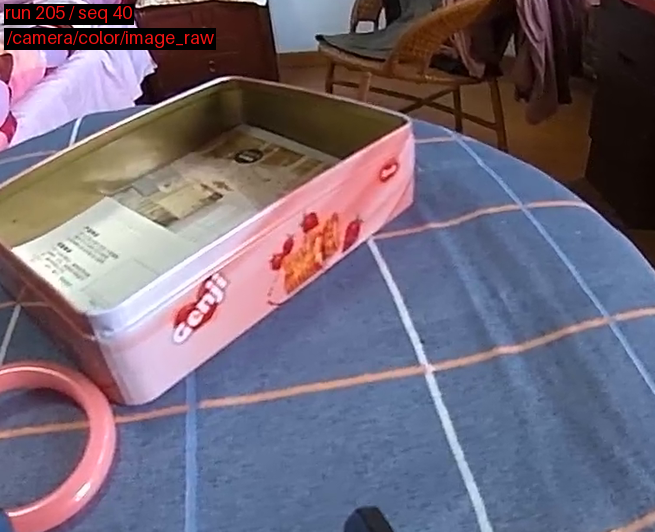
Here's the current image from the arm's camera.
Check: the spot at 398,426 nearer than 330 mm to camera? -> Yes
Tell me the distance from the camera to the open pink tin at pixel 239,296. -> 205 mm
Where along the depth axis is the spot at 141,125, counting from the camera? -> 308 mm
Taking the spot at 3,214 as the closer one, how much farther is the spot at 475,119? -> 1104 mm
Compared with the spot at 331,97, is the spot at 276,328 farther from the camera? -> No
